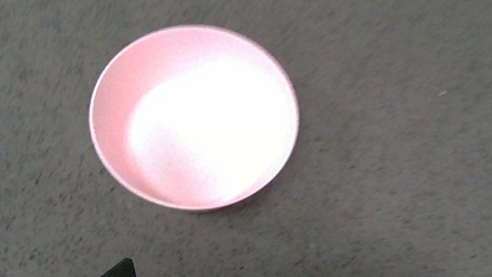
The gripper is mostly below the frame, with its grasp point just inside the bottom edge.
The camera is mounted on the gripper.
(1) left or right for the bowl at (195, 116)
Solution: left
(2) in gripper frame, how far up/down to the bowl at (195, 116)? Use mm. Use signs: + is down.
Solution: 64
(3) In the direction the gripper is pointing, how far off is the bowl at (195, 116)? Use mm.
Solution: 222
